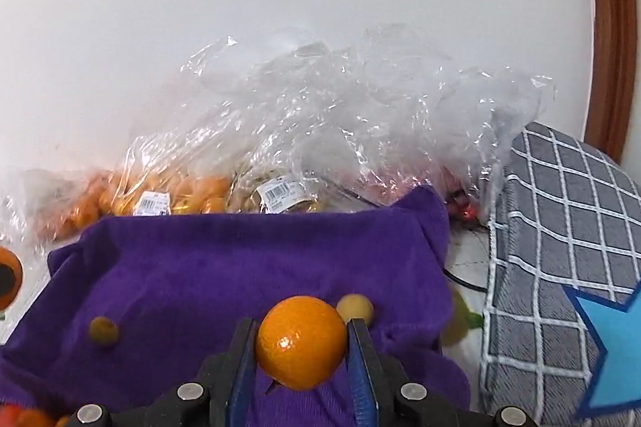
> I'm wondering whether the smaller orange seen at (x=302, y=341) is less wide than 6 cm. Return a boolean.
True
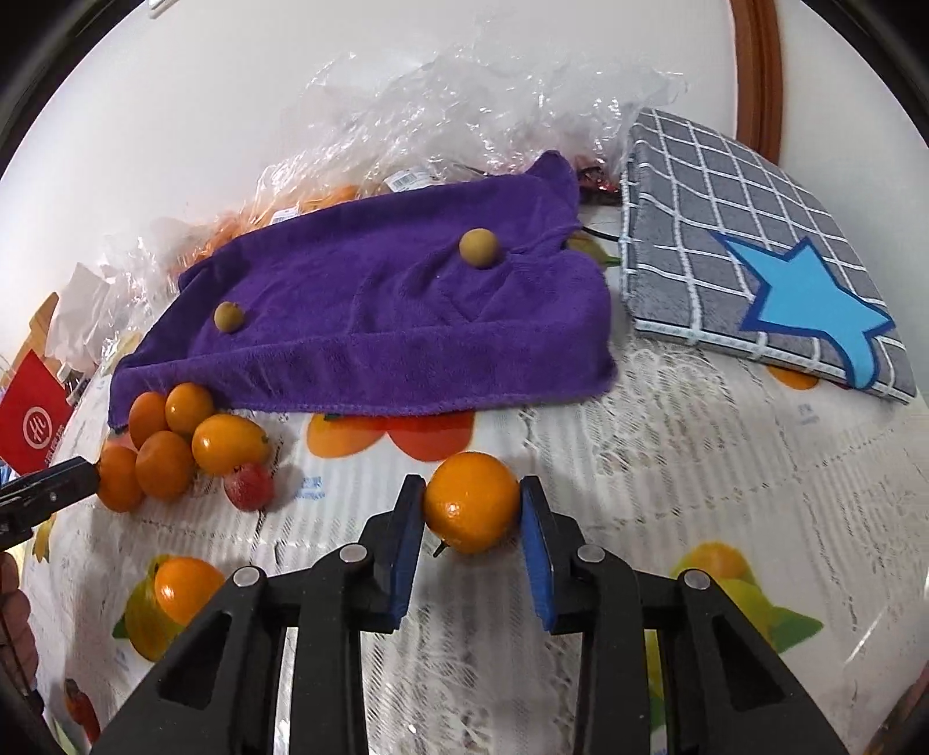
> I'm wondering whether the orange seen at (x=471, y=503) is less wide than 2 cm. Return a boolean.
False
